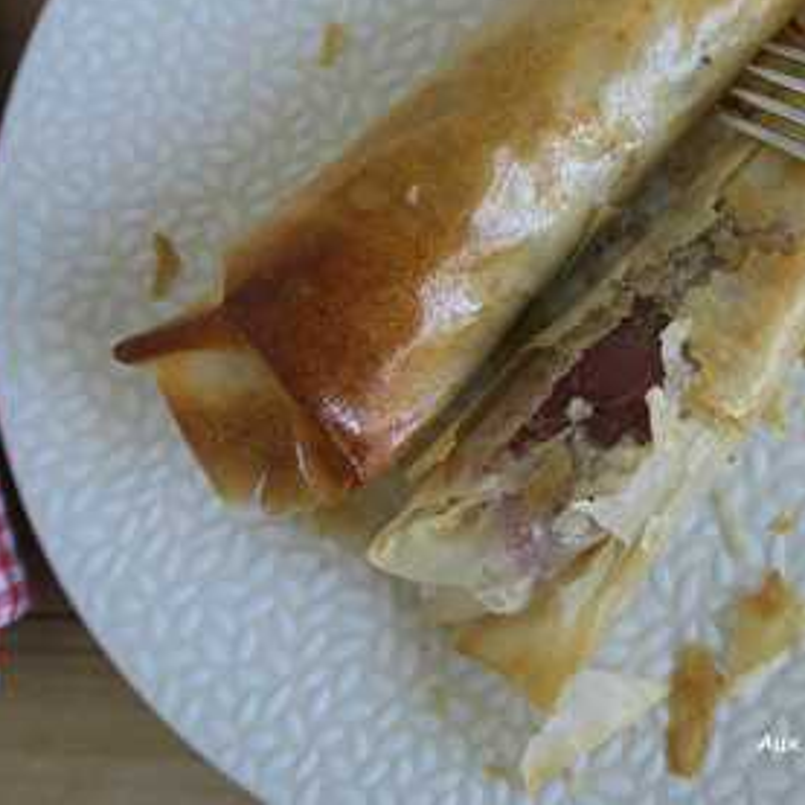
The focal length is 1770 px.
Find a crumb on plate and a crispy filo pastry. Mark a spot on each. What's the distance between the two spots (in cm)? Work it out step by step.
Crumb on plate: at (693, 710), depth ≈ 35.2 cm
Crispy filo pastry: at (661, 370), depth ≈ 34.1 cm
Gap in the image plane ≈ 6.8 cm
Depth gap = 35.2 - 34.1 = 1.1 cm
Distance = √(gap in the image plane² + depth gap²) = √(6.8² + 1.1²) = 6.9 cm
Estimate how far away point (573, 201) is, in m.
0.35
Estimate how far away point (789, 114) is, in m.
0.35
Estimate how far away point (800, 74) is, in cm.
36.0
